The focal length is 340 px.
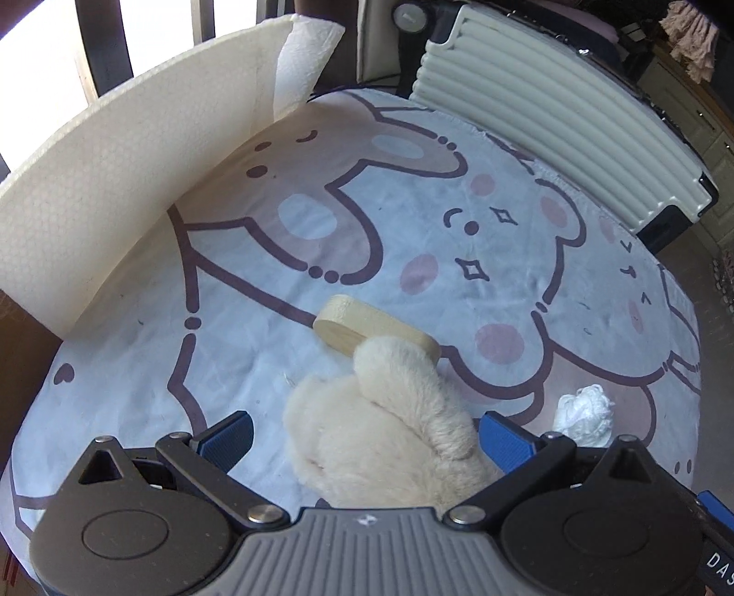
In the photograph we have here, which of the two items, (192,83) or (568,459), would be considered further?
(192,83)

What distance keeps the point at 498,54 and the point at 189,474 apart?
0.504 metres

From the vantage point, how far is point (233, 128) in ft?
1.031

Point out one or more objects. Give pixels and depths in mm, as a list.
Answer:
- paper towel roll (305, 51): 301 mm
- flat oval wooden block (367, 328): 226 mm
- curved cream foam sheet (115, 193): 216 mm
- cartoon-print cloth (413, 220): 322 mm

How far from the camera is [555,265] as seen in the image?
1.103 feet

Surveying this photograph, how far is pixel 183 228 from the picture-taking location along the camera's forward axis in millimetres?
291

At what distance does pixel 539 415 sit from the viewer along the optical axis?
26.2 centimetres

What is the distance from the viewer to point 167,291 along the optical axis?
0.854 ft

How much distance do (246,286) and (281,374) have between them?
8.3 centimetres

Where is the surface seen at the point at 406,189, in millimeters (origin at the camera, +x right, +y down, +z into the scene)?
(44, -155, 341)

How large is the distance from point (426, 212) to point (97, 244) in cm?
32.2

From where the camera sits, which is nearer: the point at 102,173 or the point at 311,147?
the point at 102,173

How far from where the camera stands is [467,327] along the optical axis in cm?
28.4

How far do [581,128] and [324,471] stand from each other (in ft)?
1.628

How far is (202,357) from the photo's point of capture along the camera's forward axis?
9.52 inches

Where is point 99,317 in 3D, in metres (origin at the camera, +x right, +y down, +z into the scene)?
(-0.243, -0.015, 0.243)

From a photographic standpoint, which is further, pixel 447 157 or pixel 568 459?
pixel 447 157

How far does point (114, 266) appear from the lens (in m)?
0.267
